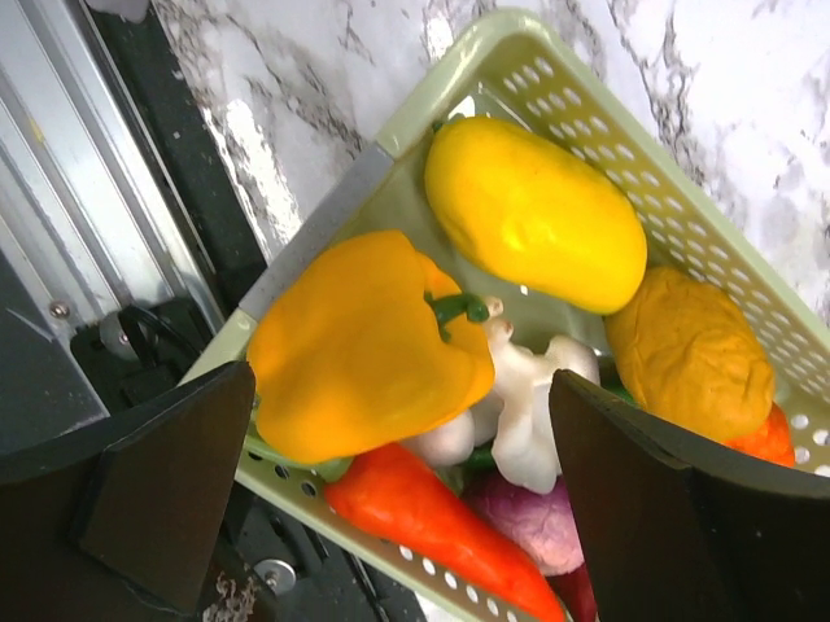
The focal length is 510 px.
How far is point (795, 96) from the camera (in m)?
0.255
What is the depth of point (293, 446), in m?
0.174
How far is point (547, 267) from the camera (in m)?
0.219
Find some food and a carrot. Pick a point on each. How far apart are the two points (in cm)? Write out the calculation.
Food: pixel (525, 210), depth ≈ 20.7 cm
Carrot: pixel (391, 495), depth ≈ 21.4 cm
Offset in the image plane ≈ 13.1 cm
Depth offset = 21.4 − 20.7 = 0.7 cm
Straight-line distance = √(offset in the image plane² + depth offset²) = √(13.1² + 0.7²) = 13.1 cm
